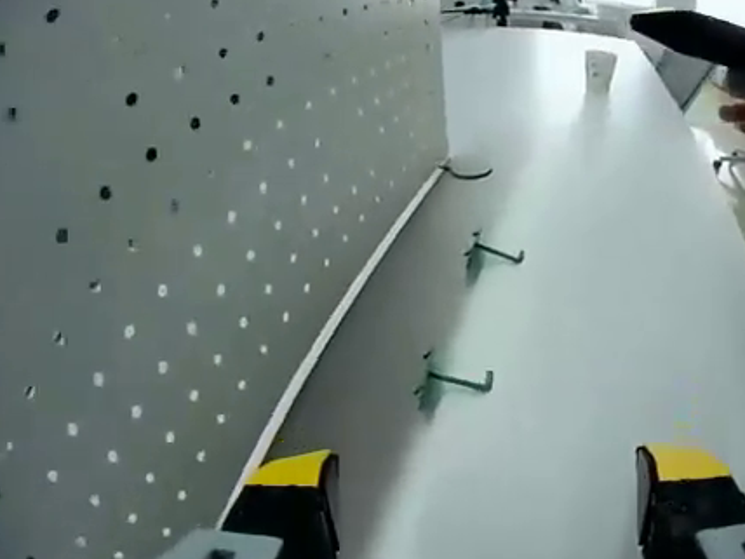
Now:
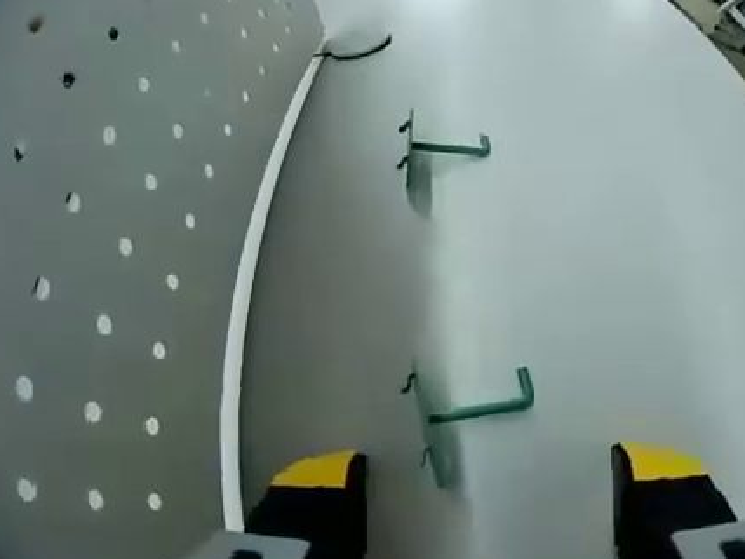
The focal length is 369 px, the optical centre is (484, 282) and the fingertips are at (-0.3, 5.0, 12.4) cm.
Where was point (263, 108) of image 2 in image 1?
[387, 191]
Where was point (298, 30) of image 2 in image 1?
[430, 132]
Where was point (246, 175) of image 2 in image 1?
[360, 241]
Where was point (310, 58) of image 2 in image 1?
[434, 167]
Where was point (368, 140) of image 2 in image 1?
[455, 238]
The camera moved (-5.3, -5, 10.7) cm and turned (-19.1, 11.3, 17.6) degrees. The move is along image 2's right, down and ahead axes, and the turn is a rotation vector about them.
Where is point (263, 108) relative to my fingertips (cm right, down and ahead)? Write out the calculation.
In image 1: (387, 191)
Lens distortion: too large to triangulate
Depth ≈ 16.1 cm
Right of the camera ≈ -12.3 cm
Down from the camera ≈ -9.6 cm
From the fingertips = (right, down, depth) - fingertips = (-12.3, -9.6, 16.1) - (-0.3, 5.0, 12.4) = (-12.0, -14.6, 3.7) cm
Between the fingers? no
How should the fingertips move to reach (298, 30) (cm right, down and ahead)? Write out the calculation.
In image 1: (430, 132)
Lens distortion: too large to triangulate
Depth ≈ 18.8 cm
Right of the camera ≈ -13.0 cm
Down from the camera ≈ -17.6 cm
From the fingertips = (right, down, depth) - fingertips = (-13.0, -17.6, 18.8) - (-0.3, 5.0, 12.4) = (-12.7, -22.6, 6.4) cm
Between the fingers? no
